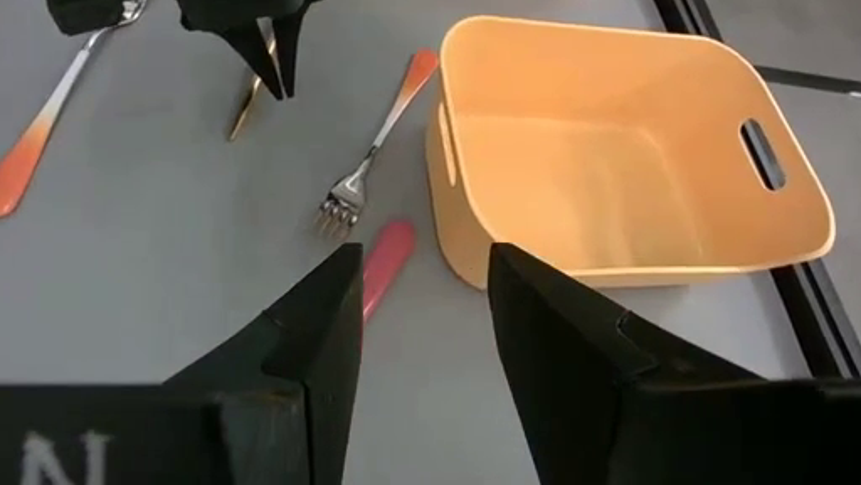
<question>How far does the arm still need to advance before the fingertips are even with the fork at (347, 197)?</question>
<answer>0.20 m</answer>
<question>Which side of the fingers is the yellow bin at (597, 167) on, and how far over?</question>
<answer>0.13 m to the right</answer>
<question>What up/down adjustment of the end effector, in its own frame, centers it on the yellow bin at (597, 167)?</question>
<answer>0.06 m down</answer>
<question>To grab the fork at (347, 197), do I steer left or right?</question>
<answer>left</answer>
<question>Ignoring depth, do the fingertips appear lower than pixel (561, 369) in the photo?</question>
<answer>no</answer>
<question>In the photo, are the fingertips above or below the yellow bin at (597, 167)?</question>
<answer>below</answer>
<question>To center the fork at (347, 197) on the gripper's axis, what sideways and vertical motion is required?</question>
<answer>0.04 m to the left and 0.06 m down</answer>
